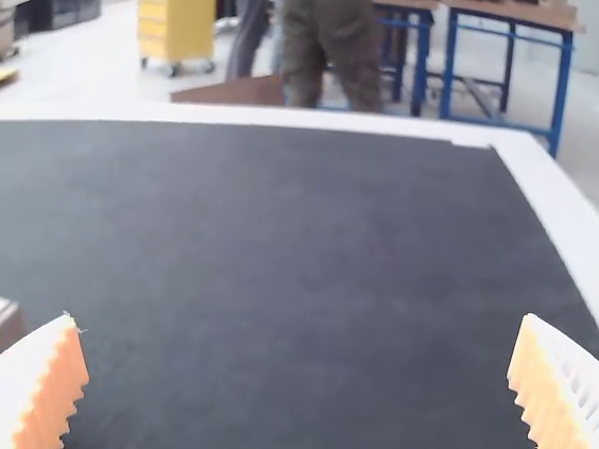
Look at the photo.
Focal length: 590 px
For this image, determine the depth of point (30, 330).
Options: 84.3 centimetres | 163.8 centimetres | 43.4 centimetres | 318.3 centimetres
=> 43.4 centimetres
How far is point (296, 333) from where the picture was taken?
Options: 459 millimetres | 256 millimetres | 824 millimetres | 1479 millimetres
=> 459 millimetres
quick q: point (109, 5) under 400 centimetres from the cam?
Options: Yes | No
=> No
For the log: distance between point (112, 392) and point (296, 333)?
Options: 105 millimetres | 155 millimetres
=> 155 millimetres
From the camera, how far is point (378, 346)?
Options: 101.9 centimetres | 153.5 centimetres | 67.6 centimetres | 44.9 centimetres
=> 44.9 centimetres
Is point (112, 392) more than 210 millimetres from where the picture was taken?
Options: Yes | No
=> Yes
